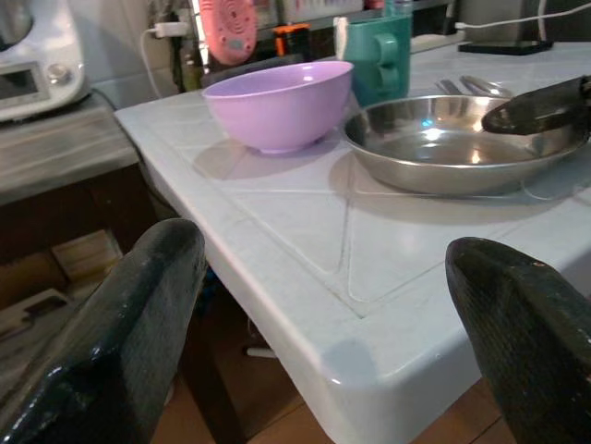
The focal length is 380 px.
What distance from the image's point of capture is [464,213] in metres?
0.221

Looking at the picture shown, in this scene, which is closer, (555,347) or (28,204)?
(555,347)

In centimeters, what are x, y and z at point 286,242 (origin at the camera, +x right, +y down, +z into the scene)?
(-0.7, 1.3, 22.4)

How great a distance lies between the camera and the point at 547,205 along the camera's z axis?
0.213 meters

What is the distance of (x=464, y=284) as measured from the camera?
89mm

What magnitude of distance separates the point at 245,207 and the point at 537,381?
0.228 metres

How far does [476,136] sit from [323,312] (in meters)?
0.219

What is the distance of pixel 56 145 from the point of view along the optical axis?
0.522 m

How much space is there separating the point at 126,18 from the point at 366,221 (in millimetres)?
1020

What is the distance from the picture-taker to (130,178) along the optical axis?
46.9 cm

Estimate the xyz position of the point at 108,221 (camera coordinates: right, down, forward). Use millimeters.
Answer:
(-246, 1, 485)

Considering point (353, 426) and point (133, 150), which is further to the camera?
point (133, 150)

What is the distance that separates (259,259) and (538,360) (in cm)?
16.3

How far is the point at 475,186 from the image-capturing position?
0.229m

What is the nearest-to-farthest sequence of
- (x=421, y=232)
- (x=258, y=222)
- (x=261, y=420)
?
1. (x=421, y=232)
2. (x=258, y=222)
3. (x=261, y=420)

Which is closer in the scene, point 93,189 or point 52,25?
point 93,189

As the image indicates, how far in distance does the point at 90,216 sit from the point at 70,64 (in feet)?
1.375

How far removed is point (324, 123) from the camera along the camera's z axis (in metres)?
0.333

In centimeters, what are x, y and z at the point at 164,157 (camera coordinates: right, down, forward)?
(-14.5, -6.8, 40.8)

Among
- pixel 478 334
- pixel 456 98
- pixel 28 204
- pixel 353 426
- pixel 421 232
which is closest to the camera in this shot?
pixel 478 334

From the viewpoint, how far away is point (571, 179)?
0.230 metres

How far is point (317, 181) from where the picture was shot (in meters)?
0.292

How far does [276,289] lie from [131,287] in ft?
0.420
